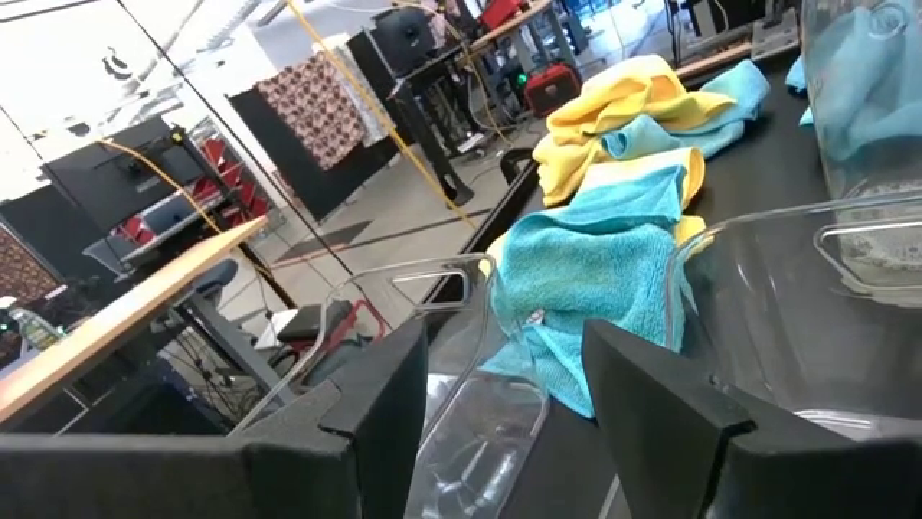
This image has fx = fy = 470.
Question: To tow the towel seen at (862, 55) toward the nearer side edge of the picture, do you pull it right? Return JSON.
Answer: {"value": "yes"}

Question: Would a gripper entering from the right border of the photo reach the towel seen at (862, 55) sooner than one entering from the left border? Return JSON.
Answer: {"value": "yes"}

